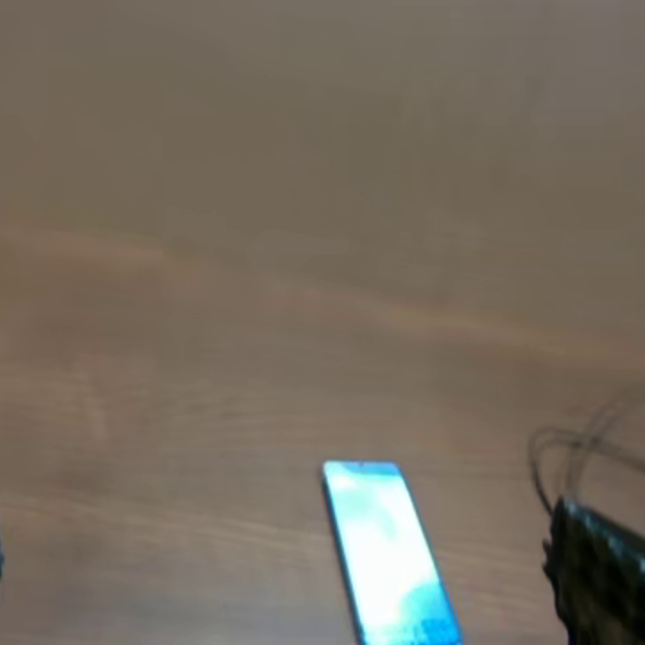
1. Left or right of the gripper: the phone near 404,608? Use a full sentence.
To grasp the phone near 404,608, the jaws have to slide right.
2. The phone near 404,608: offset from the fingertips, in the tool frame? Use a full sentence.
In the end effector's own frame, reaching the phone near 404,608 takes a move of 3.5 in to the right, 11.5 in down and 8.3 in forward.
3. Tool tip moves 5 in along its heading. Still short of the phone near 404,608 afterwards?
yes
